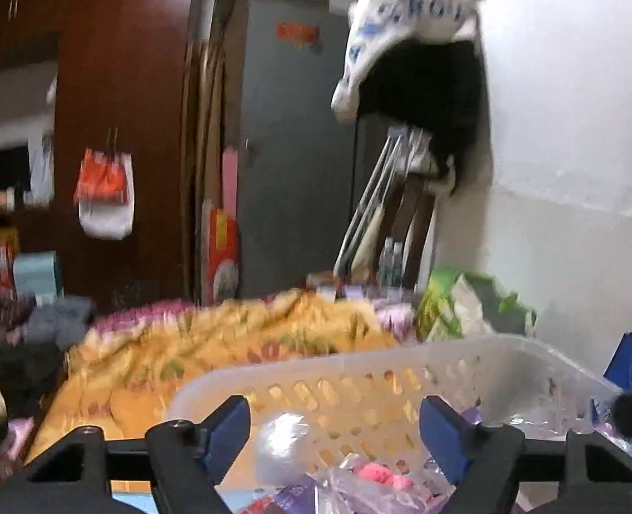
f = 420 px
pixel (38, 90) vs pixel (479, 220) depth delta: 0.92 m
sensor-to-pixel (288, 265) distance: 2.75 m
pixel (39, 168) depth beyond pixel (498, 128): 1.08 m
